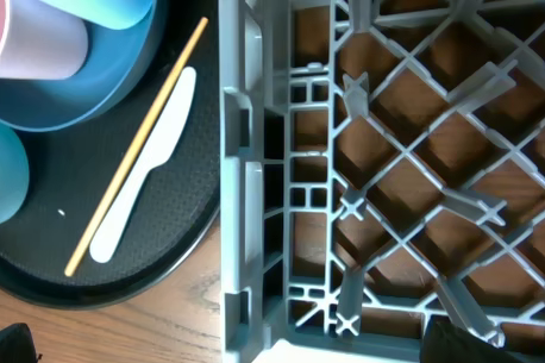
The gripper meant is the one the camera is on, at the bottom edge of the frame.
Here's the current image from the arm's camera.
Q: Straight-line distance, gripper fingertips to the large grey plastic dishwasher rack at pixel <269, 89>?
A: The gap is 15.8 centimetres.
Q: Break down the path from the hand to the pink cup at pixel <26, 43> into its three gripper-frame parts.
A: That's 13.0 centimetres to the left, 6.8 centimetres up and 19.9 centimetres forward.
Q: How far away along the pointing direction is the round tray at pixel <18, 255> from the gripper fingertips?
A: 24.1 centimetres.
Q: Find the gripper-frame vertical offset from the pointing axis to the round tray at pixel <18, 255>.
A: The up/down offset of the round tray at pixel <18, 255> from the tool axis, in the gripper frame, is 11.7 centimetres down.
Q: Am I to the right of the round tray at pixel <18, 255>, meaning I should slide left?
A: Yes
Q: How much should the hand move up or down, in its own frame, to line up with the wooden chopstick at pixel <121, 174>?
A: The up/down offset of the wooden chopstick at pixel <121, 174> from the tool axis, in the gripper's frame, is 2.9 centimetres down.
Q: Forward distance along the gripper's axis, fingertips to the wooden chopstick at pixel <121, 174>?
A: Approx. 22.0 centimetres.
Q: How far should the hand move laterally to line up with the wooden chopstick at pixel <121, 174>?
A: 8.3 centimetres to the left to line up with the wooden chopstick at pixel <121, 174>.
